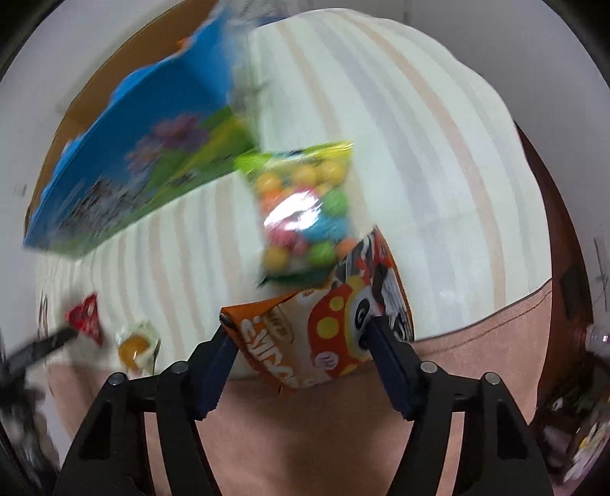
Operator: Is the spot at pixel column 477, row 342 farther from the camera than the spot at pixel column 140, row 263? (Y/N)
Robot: N.
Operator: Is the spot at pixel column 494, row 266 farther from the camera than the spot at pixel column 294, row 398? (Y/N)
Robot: N.
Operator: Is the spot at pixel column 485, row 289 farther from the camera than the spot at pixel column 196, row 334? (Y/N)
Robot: N.
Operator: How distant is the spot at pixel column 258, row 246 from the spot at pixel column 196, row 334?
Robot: 82 mm.
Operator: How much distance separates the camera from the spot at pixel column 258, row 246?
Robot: 154 mm.
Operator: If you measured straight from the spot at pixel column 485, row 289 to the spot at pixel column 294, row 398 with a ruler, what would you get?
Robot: 146 mm.
